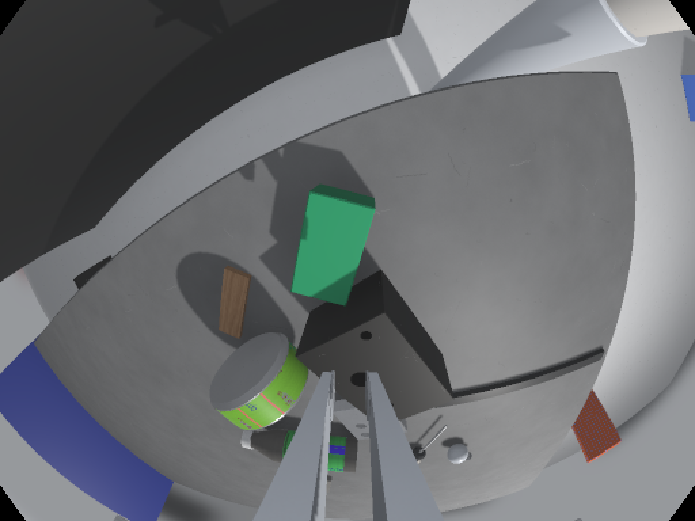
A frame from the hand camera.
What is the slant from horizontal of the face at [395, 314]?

89 deg

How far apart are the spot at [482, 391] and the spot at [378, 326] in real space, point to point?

188 mm

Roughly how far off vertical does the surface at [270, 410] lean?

53 deg

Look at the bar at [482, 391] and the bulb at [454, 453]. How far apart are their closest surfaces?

120 mm

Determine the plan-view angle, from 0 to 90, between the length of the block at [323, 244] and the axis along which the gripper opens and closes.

76 deg

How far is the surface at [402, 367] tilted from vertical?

90 deg

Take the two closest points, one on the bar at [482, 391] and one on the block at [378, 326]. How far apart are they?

58 mm

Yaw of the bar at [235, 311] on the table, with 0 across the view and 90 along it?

70 deg

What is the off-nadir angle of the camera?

25 deg

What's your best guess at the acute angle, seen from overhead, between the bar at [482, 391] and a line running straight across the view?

10 deg

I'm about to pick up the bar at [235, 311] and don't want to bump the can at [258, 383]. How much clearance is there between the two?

7 mm

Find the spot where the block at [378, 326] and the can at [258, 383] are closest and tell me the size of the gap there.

15 mm

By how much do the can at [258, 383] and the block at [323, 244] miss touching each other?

49 mm

